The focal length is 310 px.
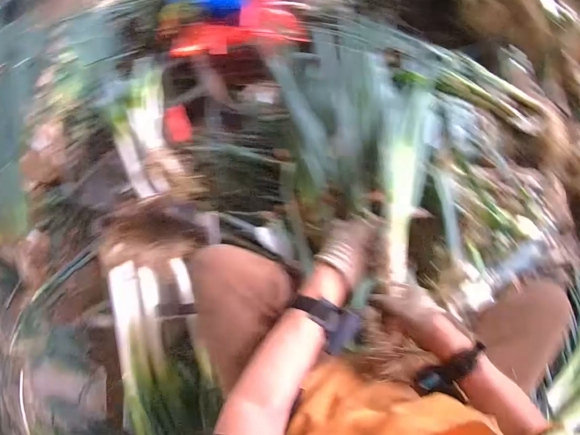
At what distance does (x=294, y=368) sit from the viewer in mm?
357

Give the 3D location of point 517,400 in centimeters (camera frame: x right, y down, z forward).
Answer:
(28.3, 23.5, 25.7)

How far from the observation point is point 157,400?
0.63m

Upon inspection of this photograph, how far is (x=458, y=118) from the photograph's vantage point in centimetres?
75.9

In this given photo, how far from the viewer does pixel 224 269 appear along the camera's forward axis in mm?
481

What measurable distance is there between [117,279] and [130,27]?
1.51 m

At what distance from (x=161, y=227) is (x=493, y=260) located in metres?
0.84

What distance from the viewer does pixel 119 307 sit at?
667 millimetres

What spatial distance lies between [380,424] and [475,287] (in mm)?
480

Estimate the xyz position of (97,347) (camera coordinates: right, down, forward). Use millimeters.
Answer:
(-827, 534, 1025)

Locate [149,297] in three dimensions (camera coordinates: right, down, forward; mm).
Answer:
(-375, 207, 736)

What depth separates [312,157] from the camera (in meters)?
0.71

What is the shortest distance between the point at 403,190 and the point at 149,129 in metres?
0.68

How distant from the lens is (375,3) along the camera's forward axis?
1.10 m

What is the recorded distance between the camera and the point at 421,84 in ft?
2.51

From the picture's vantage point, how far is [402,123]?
65.5 centimetres

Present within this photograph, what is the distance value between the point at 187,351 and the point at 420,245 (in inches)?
24.98

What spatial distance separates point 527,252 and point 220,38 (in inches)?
44.47
